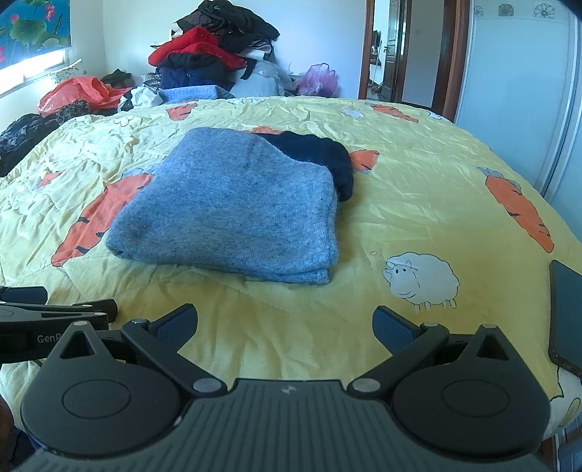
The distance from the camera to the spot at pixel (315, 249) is 19.6 centimeters.
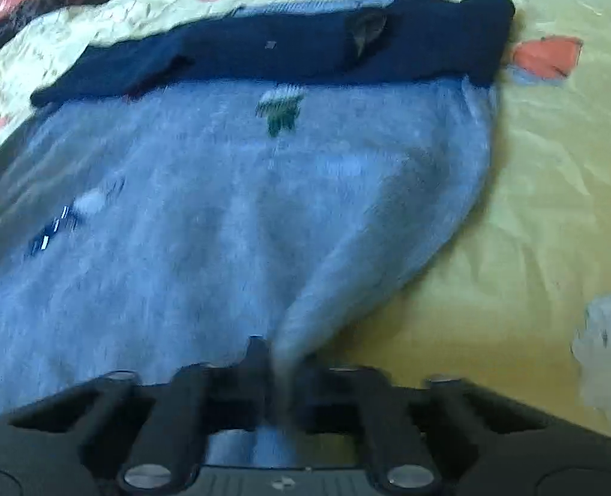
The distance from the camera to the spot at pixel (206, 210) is 23.0 centimeters.
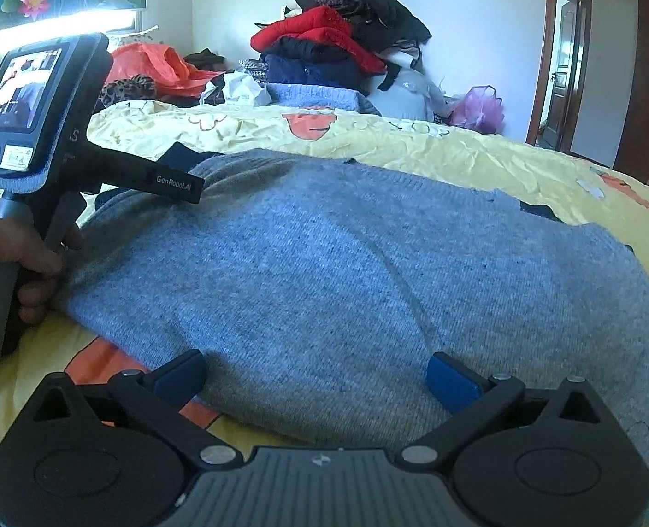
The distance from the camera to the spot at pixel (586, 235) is 24.0 centimeters.
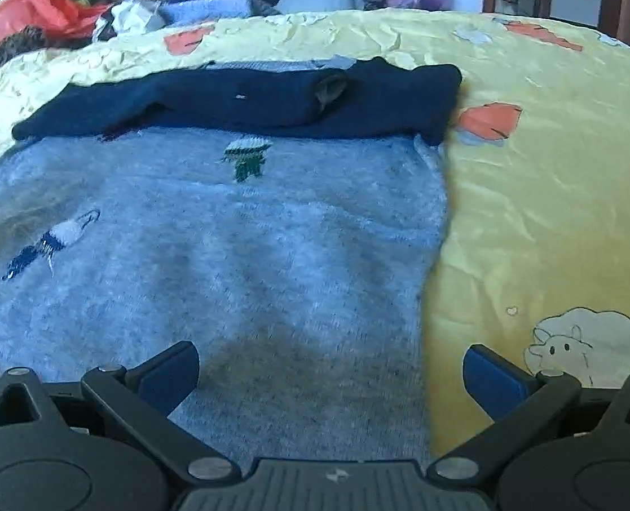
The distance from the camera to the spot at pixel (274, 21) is 65.5 centimeters.
